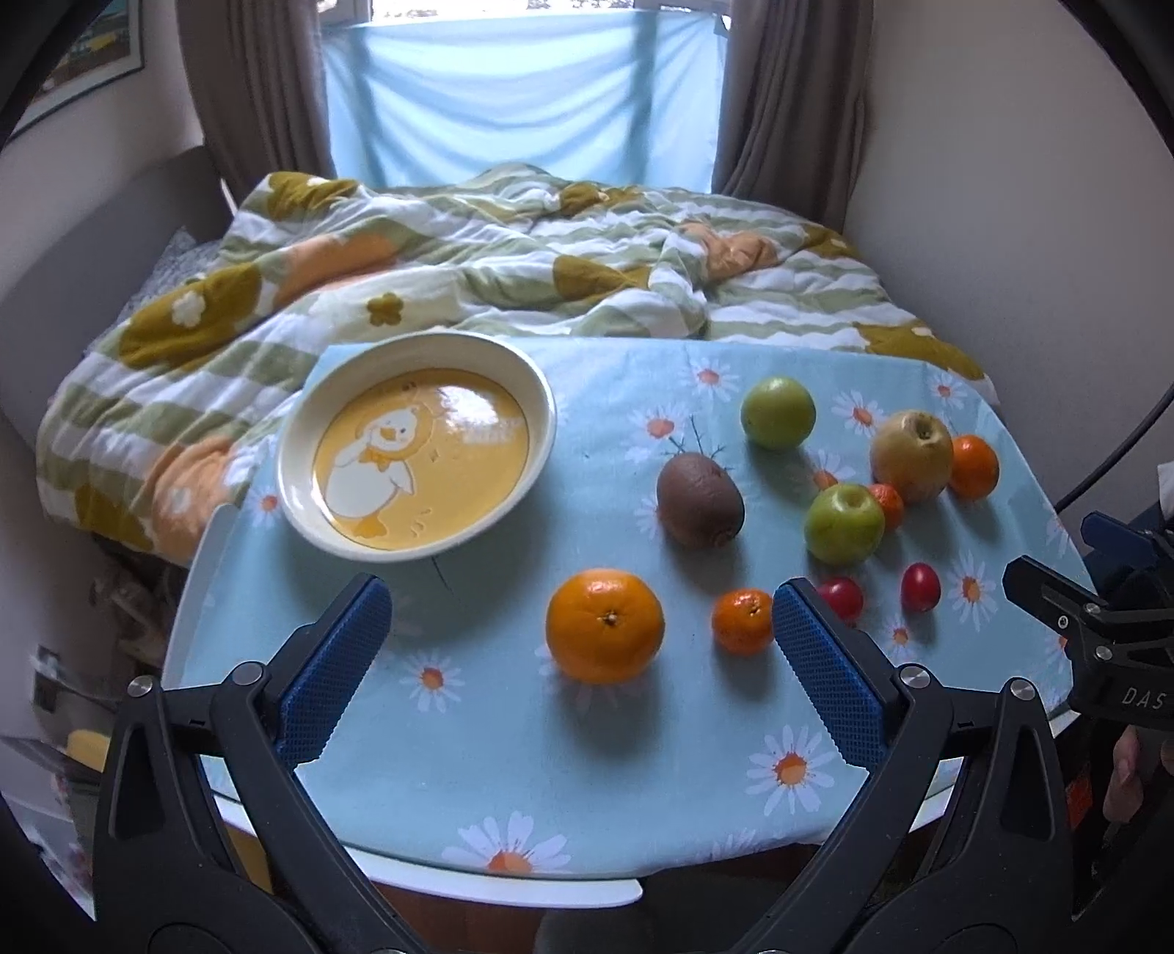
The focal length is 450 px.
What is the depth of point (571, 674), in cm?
20.0
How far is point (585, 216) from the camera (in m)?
1.02
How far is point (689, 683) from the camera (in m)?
0.22
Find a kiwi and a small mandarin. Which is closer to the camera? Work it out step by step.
Kiwi: at (699, 501), depth ≈ 25.3 cm
Small mandarin: at (743, 621), depth ≈ 21.1 cm
Comparison: 21.1 < 25.3
Closer to the camera: small mandarin
